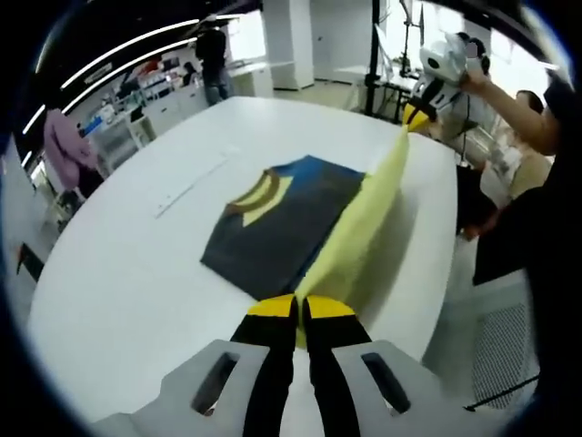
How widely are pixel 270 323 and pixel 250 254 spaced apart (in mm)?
219

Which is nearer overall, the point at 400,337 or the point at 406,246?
the point at 400,337

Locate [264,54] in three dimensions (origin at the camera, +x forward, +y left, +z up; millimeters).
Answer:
(3466, 863, 3904)

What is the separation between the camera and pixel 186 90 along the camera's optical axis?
1747 millimetres

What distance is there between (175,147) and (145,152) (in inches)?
8.55

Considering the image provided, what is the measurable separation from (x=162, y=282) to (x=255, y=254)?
18.6cm

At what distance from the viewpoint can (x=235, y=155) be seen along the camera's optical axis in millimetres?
497

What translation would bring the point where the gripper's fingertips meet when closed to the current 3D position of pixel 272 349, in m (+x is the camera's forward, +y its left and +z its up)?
(-0.064, 0.008, -0.001)

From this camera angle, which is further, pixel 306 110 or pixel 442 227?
pixel 306 110

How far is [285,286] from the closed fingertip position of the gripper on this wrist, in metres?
0.138

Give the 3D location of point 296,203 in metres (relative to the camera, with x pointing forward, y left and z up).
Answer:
(0.356, 0.005, 0.019)

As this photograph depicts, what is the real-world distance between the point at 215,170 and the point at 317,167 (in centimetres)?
25.9

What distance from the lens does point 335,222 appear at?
318 millimetres

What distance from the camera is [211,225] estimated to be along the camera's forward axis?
13.47 inches

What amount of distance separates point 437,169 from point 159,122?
7.994ft

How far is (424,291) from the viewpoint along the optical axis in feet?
0.770

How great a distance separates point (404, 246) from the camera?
0.944ft

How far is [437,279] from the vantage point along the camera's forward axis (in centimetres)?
24.2

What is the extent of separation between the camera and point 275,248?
0.964 ft

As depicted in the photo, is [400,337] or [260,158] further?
[260,158]

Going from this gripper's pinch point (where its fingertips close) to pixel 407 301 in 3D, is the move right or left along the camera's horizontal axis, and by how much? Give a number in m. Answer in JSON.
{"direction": "right", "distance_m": 0.161}

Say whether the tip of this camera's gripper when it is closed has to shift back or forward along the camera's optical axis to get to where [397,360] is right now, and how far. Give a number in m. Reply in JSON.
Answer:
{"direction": "back", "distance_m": 0.079}

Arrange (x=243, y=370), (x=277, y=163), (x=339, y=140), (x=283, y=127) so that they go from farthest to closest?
(x=283, y=127), (x=339, y=140), (x=277, y=163), (x=243, y=370)

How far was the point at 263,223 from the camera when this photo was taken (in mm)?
331

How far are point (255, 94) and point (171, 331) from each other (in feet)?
9.906

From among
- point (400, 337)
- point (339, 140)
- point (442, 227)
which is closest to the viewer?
point (400, 337)

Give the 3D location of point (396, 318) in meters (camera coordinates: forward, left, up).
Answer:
(0.216, -0.136, -0.145)
